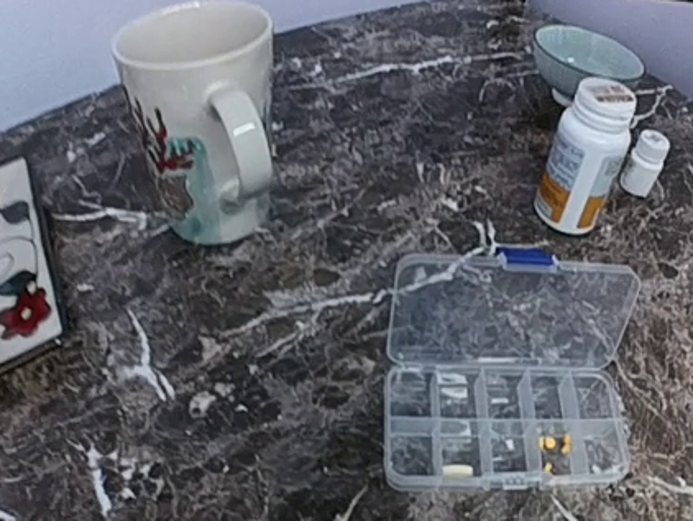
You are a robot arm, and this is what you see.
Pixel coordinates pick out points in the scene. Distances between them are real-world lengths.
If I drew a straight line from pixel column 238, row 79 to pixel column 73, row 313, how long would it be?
Pixel column 73, row 313 lies at a distance from pixel column 238, row 79 of about 17.8 cm.
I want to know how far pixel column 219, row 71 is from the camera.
Pixel column 219, row 71 lies at roughly 27.0 cm from the camera.
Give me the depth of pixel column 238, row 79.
The image puts pixel column 238, row 79 at a depth of 28.0 cm.
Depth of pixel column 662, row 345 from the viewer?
The estimated depth of pixel column 662, row 345 from the camera is 32.0 cm.
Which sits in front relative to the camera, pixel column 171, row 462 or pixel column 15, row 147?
Depth-wise, of pixel column 171, row 462 and pixel column 15, row 147, the nearer is pixel column 171, row 462.
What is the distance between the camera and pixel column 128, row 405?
The camera sees pixel column 128, row 405 at a depth of 28.6 cm.
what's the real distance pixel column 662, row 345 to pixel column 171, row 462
The straight-line distance between pixel column 662, row 345 and pixel column 171, row 462 is 30.3 cm.
